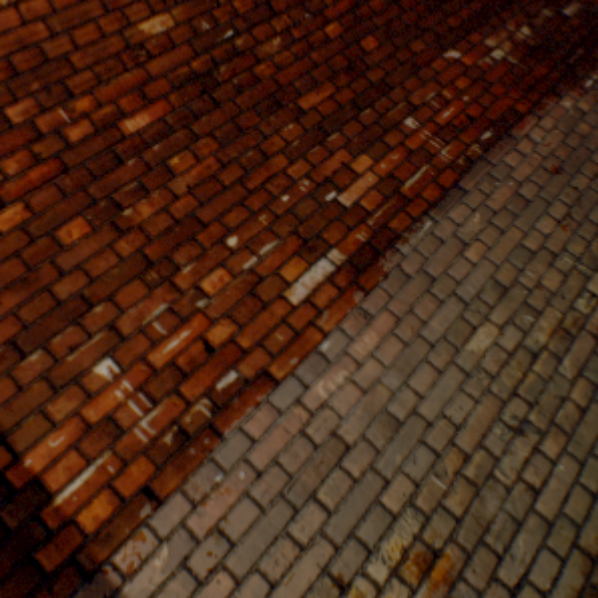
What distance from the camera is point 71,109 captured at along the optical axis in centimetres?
280

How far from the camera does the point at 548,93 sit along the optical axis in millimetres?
4072

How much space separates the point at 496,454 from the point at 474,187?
147cm

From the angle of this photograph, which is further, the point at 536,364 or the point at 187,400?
the point at 536,364

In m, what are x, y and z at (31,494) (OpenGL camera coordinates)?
(-0.90, -0.65, -2.23)

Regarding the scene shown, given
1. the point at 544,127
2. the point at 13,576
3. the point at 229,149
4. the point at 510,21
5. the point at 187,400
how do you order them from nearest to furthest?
the point at 13,576 → the point at 187,400 → the point at 229,149 → the point at 544,127 → the point at 510,21

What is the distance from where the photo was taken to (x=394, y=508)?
247 cm

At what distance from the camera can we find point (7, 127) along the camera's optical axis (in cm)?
264

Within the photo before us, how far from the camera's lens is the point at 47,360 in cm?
245

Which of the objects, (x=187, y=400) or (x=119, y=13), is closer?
(x=187, y=400)

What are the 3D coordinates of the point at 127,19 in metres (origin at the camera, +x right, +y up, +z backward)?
(-0.84, 1.38, -3.00)

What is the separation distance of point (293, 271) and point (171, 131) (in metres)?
0.91

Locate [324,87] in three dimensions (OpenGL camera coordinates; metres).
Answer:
(0.14, 1.21, -3.53)

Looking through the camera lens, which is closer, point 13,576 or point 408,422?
point 13,576

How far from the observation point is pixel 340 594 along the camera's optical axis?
2.28 metres

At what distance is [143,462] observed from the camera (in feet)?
7.75

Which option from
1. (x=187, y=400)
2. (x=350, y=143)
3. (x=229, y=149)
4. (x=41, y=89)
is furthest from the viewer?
(x=350, y=143)

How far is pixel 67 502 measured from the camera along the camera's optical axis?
2241mm

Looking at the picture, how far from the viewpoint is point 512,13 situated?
446cm

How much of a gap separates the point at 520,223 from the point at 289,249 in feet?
4.24

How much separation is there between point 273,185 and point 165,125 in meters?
0.60

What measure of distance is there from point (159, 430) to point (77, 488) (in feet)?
1.10

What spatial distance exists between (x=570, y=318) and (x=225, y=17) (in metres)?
2.35
